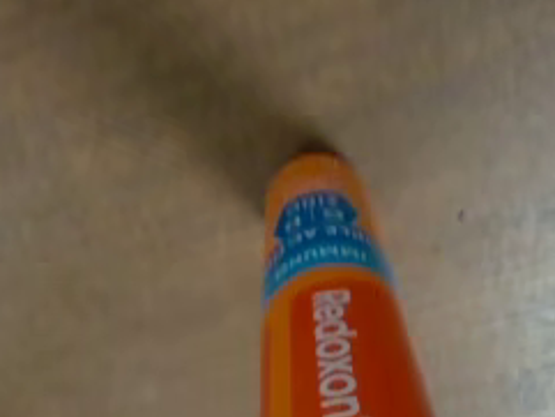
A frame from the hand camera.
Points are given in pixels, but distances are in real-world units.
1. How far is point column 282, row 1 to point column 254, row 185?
48 mm
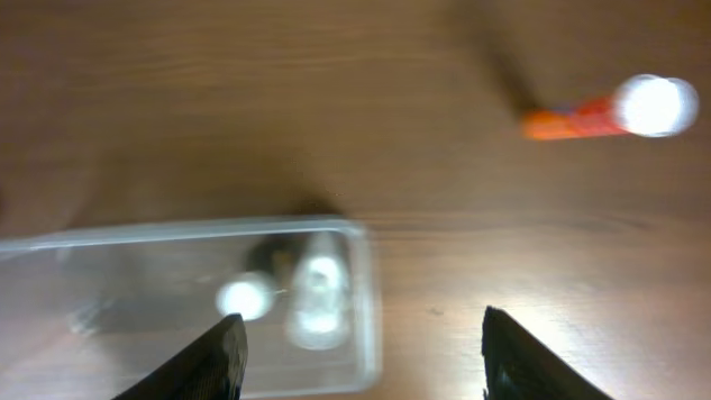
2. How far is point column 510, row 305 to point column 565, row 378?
348 mm
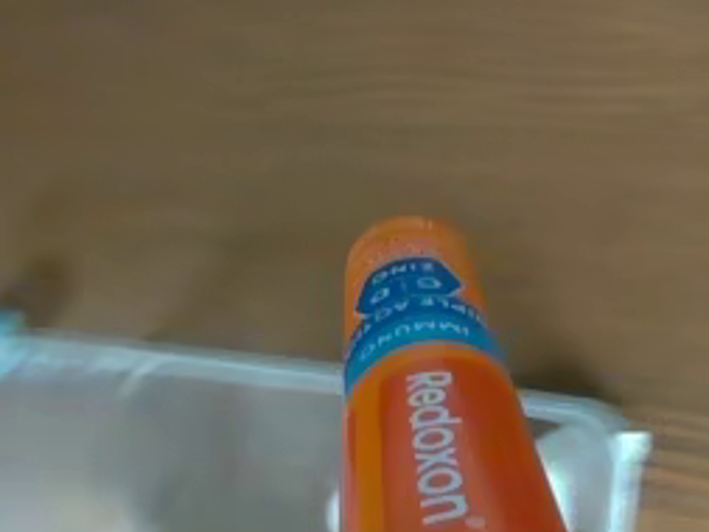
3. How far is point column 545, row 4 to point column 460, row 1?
44 mm
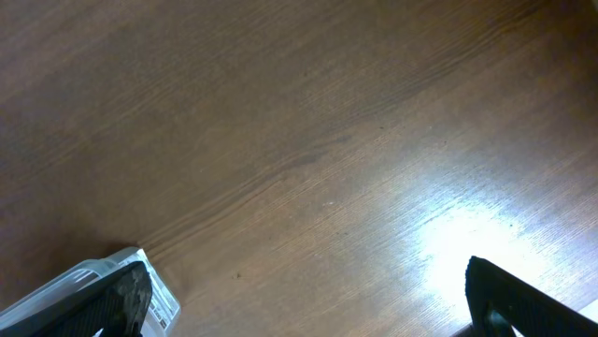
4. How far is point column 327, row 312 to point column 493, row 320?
368 mm
